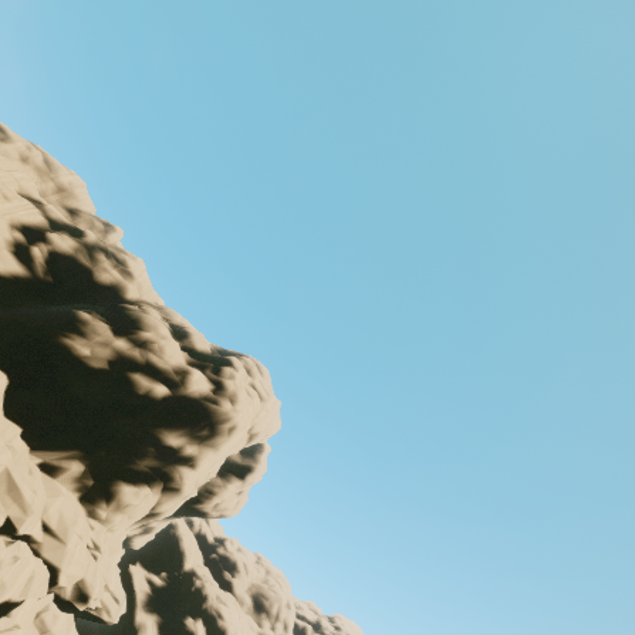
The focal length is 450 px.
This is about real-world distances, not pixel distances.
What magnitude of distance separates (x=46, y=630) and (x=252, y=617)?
1457 inches

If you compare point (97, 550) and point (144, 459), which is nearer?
point (97, 550)

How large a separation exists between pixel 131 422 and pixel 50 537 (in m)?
6.53

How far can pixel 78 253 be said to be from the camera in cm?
2944

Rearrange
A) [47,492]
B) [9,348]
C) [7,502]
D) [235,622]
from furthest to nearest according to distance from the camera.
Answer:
[235,622] → [9,348] → [47,492] → [7,502]

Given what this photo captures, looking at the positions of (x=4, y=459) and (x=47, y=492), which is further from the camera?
(x=47, y=492)

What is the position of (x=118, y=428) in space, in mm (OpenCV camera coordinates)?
(-10217, 5674, 21641)

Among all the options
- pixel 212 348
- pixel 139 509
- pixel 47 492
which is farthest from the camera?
pixel 212 348

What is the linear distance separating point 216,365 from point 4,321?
12.4 meters

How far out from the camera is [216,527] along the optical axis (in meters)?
55.1

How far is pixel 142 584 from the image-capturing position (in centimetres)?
3613

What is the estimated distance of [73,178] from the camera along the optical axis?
37.5 meters

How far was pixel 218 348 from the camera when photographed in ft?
107

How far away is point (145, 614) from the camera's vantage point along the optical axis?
110 ft

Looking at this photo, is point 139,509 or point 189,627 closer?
point 139,509

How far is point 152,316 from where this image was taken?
2686 cm

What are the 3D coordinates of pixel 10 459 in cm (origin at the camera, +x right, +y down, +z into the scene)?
(-1221, 564, 1626)

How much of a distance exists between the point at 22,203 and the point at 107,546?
22344 millimetres

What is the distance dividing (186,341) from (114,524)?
446 inches

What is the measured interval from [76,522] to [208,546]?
3621 centimetres

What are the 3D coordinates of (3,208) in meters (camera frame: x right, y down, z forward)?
(-19.45, -6.68, 26.31)

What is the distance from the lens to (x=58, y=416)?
19.6 metres

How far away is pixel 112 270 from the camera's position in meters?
30.5
